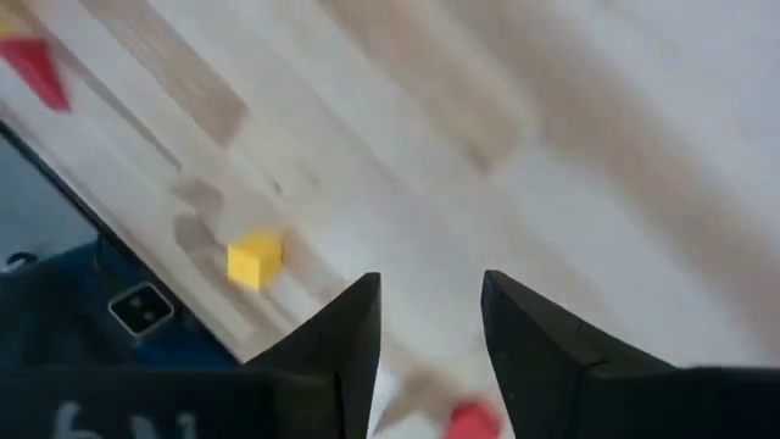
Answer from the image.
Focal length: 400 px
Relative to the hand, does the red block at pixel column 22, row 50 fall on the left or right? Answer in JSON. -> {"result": "left"}
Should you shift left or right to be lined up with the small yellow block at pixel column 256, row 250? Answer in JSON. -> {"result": "left"}
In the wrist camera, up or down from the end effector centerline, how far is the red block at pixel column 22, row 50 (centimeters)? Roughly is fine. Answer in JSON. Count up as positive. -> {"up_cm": 7}
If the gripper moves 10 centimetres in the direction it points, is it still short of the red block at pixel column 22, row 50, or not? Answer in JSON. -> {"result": true}
